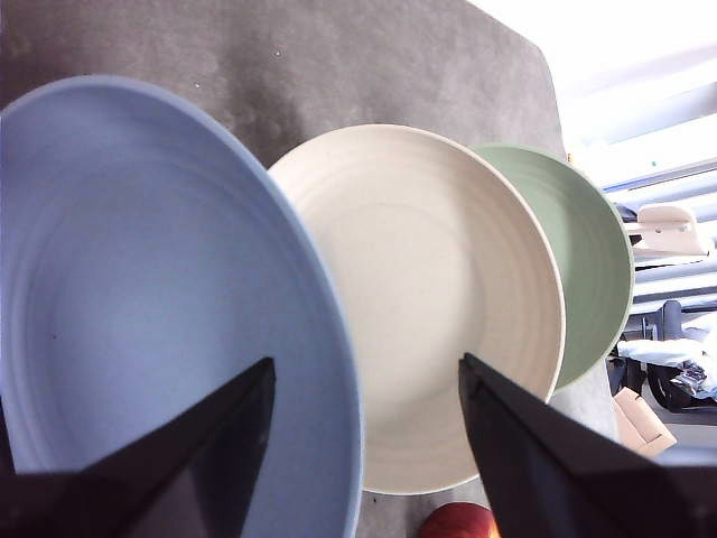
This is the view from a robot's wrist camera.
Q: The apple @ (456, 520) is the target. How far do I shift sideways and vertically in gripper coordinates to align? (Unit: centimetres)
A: Move the gripper 7.2 centimetres to the right and 26.8 centimetres down.
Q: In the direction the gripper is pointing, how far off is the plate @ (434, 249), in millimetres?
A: 164 millimetres forward.
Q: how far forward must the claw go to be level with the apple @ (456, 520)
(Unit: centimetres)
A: Around 21.5 centimetres forward.
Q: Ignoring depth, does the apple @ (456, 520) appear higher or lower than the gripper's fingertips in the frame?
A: In the frame, the apple @ (456, 520) appears lower than the gripper's fingertips.
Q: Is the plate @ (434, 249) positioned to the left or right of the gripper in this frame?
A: Looks like right.
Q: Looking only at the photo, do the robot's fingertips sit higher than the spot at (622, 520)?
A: Yes.
